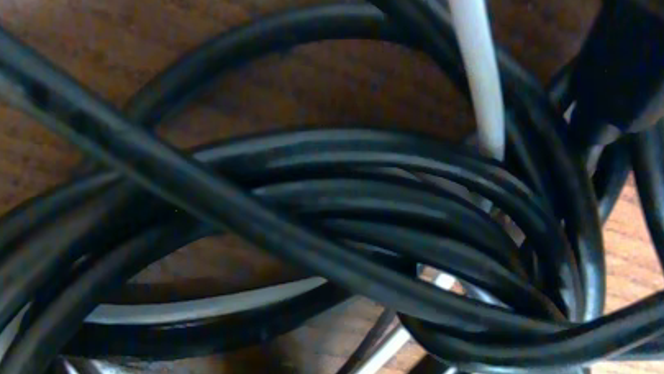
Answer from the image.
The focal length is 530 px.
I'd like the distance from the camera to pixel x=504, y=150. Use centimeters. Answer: Roughly 7.6 centimeters.
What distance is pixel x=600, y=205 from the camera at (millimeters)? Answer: That's 91 millimeters.
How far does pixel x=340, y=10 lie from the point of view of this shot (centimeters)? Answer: Estimated at 6.9 centimeters.
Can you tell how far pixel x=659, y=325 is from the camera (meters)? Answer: About 0.064 meters.
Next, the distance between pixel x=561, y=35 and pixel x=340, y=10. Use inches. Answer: Best guess: 1.4 inches.
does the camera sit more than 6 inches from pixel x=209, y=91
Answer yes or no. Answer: no
